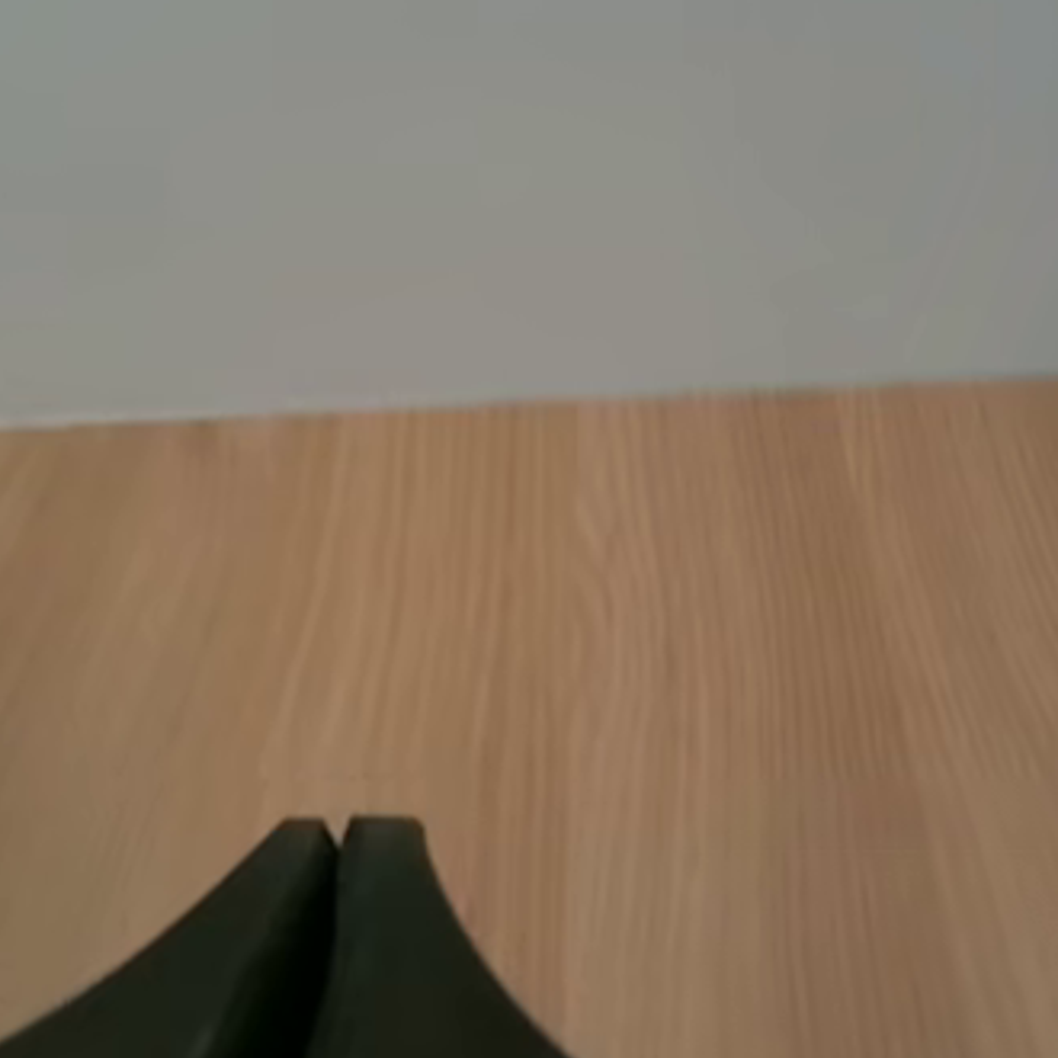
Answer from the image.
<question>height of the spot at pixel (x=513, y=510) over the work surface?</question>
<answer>About 0.0 cm</answer>
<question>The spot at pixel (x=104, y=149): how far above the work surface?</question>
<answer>About 10.0 cm</answer>
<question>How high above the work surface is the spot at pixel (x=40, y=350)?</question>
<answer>About 3.1 cm</answer>
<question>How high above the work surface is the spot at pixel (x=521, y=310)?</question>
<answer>About 3.6 cm</answer>
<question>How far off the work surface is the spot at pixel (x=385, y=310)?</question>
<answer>About 3.9 cm</answer>
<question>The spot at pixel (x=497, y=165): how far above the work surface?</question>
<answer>About 8.6 cm</answer>
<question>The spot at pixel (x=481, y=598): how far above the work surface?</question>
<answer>About 0.0 cm</answer>
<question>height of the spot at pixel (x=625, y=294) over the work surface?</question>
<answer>About 3.9 cm</answer>
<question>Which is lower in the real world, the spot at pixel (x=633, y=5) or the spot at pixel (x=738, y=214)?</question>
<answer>The spot at pixel (x=738, y=214)</answer>
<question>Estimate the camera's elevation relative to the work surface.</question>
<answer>About 25.5 cm</answer>
